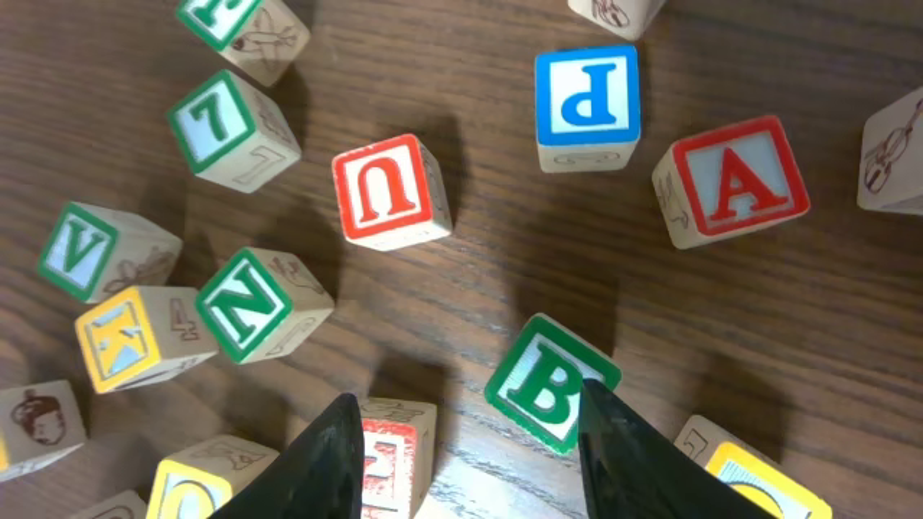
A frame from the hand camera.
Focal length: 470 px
- If the green block at (245,303) is struck on the side facing toward the cube at (534,388), which way does it get knocked from the camera's view, right or left?
1: left 2: right
- 1
- To retreat from the green block at (245,303), should a gripper at the image's centre head left or right in the picture?
1: left 2: right
- 2
